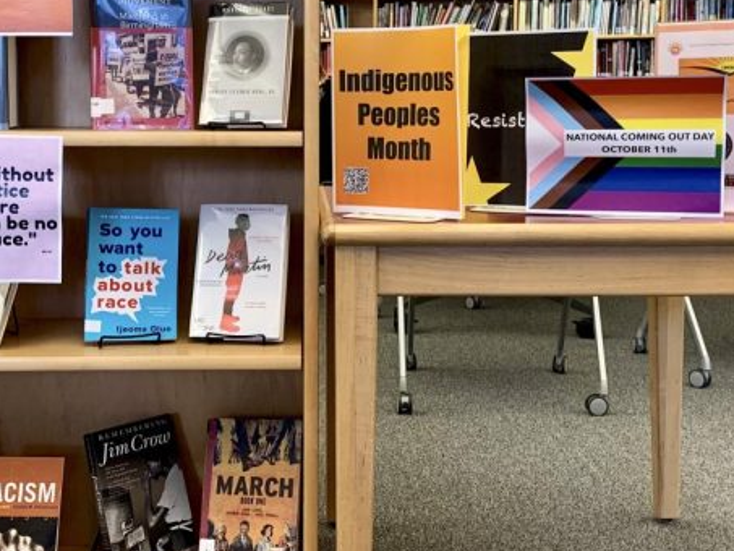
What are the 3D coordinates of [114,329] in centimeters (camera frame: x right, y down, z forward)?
(-41, 9, 156)

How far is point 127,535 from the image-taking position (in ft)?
5.44

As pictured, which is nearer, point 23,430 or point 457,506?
point 23,430

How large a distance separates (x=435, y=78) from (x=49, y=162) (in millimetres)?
609

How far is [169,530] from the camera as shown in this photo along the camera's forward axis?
5.57 ft

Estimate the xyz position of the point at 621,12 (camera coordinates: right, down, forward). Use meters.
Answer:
(1.84, -1.91, 6.93)

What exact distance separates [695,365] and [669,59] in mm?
1999

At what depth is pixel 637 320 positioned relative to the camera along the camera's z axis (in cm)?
417

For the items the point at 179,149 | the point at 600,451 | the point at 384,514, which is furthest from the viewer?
the point at 600,451

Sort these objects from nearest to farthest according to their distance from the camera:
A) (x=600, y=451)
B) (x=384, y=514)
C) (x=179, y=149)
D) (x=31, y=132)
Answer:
1. (x=31, y=132)
2. (x=179, y=149)
3. (x=384, y=514)
4. (x=600, y=451)

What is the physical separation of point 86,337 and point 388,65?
0.65m

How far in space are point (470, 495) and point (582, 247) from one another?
3.33 ft

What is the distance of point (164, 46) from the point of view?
59.7 inches

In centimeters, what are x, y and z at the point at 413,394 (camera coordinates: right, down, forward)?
(14, 37, 308)

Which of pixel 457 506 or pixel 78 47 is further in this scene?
pixel 457 506

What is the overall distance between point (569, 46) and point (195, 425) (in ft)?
3.11

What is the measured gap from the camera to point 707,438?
2.73 metres

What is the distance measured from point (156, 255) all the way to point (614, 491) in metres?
1.28

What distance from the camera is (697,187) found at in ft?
4.79

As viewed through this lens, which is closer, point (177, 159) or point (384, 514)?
point (177, 159)

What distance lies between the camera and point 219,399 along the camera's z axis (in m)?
1.78

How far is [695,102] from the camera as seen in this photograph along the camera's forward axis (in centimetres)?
141

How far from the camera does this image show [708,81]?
1.40m
